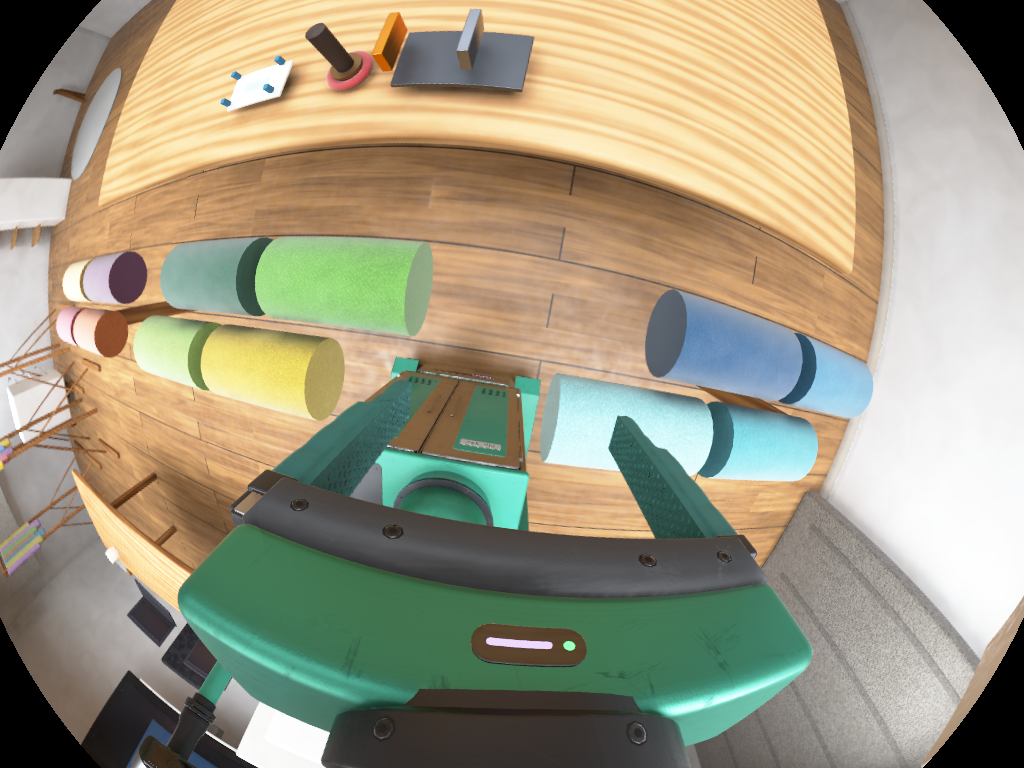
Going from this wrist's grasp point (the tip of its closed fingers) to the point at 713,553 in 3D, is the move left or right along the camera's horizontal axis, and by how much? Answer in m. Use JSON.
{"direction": "right", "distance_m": 0.052}

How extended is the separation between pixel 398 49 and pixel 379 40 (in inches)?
2.02

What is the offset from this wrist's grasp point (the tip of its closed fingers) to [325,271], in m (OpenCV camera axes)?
(-0.217, -0.151, 0.131)

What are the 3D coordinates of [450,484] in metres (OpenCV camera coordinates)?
(-0.100, 0.164, 0.530)

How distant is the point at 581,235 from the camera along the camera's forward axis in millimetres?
1168

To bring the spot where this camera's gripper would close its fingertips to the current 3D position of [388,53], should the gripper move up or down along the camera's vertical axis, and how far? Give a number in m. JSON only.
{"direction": "up", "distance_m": 0.522}

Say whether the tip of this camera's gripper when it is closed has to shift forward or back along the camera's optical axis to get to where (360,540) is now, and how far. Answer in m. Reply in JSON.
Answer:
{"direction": "back", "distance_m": 0.147}

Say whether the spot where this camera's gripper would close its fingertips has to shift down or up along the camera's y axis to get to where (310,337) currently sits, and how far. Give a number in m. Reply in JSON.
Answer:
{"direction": "up", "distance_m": 0.085}

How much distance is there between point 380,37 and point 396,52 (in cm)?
4.7

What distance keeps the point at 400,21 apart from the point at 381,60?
0.089 meters

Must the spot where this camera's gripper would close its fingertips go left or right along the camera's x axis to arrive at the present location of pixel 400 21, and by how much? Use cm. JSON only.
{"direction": "left", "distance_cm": 17.6}

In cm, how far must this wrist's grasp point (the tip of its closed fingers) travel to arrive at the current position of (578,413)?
20.0

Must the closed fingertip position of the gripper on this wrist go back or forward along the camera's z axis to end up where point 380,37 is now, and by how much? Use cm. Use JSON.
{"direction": "forward", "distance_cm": 8.0}

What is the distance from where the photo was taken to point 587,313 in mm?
1252

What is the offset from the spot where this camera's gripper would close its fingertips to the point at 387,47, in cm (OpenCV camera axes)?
(-18.7, -52.4, 9.5)

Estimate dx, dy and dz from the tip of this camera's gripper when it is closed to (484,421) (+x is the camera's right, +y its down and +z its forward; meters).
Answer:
(-0.063, 0.065, 0.562)

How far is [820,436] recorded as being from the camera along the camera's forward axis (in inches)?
55.60

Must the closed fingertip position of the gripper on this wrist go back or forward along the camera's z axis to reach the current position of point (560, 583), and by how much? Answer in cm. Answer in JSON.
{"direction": "back", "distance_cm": 14.8}

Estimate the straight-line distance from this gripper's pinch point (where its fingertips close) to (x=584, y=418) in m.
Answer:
0.204

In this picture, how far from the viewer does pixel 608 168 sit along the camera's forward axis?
1.584 ft
